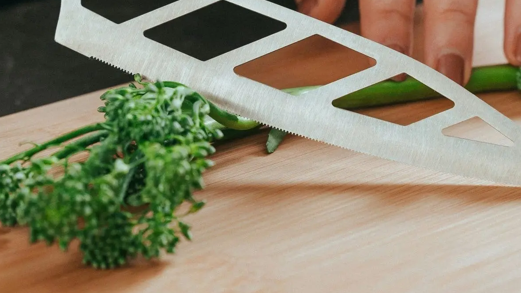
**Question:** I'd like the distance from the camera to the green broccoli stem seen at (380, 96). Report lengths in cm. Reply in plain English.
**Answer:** Looking through the camera, the green broccoli stem seen at (380, 96) is about 52.8 cm away.

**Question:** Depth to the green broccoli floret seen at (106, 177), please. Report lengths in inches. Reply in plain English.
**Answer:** Looking through the camera, the green broccoli floret seen at (106, 177) is about 17.3 in away.

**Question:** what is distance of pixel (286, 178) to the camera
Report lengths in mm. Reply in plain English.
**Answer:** From where the picture was taken, pixel (286, 178) is about 491 mm away.

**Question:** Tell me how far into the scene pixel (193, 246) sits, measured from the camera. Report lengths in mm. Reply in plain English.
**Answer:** Pixel (193, 246) appears at a camera distance of 456 mm.

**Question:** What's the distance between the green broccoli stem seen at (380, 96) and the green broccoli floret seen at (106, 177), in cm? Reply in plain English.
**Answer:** The distance separating the green broccoli stem seen at (380, 96) and the green broccoli floret seen at (106, 177) is roughly 12.5 cm.

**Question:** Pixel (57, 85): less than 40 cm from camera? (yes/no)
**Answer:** No.

